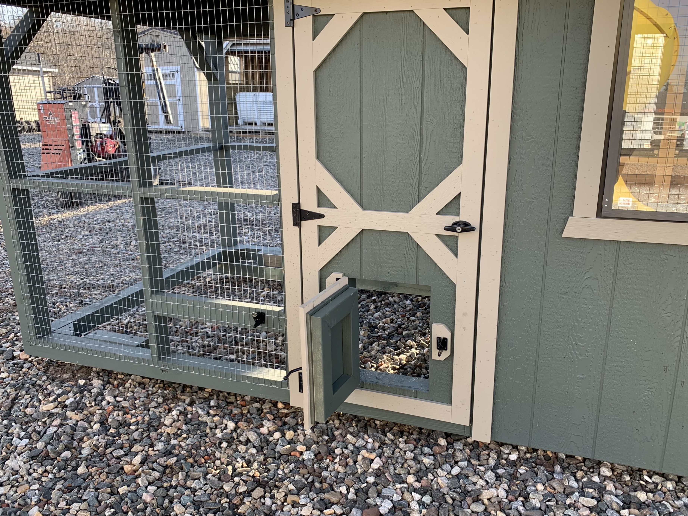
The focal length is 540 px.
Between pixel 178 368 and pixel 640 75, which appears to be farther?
pixel 178 368

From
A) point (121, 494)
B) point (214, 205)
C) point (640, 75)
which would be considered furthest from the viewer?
point (214, 205)

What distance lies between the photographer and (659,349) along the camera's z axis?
2.43 meters

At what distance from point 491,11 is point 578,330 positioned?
148cm

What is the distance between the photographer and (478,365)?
2.71 m

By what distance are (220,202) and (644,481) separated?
5222mm

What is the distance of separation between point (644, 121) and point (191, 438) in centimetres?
273

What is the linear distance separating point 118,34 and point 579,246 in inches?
105

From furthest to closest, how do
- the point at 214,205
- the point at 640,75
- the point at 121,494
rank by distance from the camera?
the point at 214,205
the point at 121,494
the point at 640,75

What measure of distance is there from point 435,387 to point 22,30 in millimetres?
3322

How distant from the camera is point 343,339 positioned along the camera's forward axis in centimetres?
265

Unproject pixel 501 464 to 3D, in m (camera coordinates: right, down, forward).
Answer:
(0.80, 1.04, 2.72)

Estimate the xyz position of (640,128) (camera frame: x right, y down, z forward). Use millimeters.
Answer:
(1223, -535, 2217)

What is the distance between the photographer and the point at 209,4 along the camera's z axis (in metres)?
3.20

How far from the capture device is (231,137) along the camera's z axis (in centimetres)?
575

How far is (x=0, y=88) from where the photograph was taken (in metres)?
3.40

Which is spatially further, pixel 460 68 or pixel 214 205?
pixel 214 205

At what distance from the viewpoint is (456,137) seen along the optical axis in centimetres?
247

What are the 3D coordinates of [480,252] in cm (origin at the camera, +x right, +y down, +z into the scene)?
(65, -2, 257)

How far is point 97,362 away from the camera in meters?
3.67

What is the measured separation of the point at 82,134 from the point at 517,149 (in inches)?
283

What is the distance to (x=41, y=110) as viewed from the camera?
8.15 m

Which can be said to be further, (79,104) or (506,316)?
(79,104)
